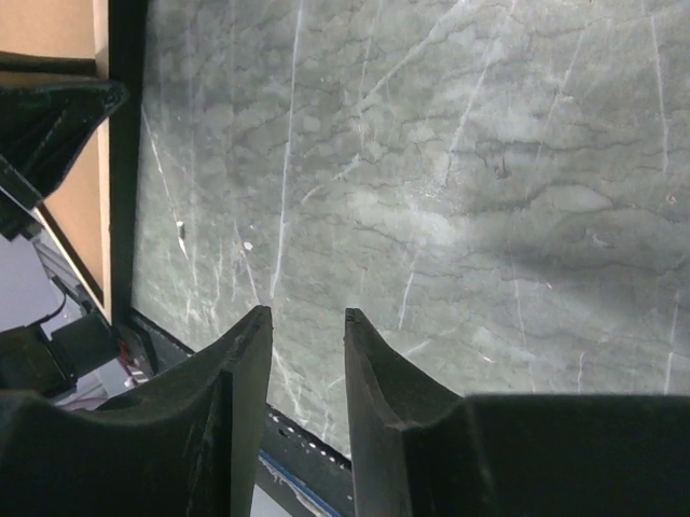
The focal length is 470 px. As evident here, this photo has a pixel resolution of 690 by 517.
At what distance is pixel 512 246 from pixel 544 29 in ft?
0.205

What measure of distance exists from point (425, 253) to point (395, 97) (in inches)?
2.26

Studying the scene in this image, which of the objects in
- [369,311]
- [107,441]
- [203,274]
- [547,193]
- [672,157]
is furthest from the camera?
[203,274]

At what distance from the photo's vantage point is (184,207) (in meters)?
0.301

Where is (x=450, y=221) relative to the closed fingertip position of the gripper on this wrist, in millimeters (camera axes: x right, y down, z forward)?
(49, -31, 15)

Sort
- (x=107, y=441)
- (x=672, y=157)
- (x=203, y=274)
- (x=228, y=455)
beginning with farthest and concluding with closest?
(x=203, y=274), (x=672, y=157), (x=228, y=455), (x=107, y=441)

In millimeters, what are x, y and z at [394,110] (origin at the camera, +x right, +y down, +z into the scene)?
(16, -50, 160)

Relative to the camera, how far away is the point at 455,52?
137 mm

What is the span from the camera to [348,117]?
175mm

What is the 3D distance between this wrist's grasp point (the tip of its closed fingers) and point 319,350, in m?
0.115

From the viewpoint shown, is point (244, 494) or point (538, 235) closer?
point (244, 494)

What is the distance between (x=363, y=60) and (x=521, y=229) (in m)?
0.077

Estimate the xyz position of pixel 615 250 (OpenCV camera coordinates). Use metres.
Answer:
(0.073, -0.002, 0.130)

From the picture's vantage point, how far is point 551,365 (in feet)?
0.523

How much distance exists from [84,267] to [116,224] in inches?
6.99

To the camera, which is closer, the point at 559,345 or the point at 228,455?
the point at 228,455

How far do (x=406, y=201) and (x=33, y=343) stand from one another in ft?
1.571

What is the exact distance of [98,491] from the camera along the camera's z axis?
0.043 metres

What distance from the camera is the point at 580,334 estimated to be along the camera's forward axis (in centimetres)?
14.8

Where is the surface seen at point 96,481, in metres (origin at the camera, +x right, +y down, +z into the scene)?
(-0.023, 0.021, 0.043)

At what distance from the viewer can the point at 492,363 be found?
0.177 meters

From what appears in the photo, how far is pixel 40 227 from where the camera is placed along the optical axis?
0.733 feet

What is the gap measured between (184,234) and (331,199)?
0.158 m

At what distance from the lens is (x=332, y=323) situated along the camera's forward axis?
240 millimetres

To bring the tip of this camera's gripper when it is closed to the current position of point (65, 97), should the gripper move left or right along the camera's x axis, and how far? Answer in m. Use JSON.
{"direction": "left", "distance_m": 0.130}

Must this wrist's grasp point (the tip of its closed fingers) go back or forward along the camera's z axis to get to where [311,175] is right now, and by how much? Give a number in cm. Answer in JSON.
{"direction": "forward", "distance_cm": 5.4}

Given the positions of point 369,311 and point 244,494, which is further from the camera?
point 369,311
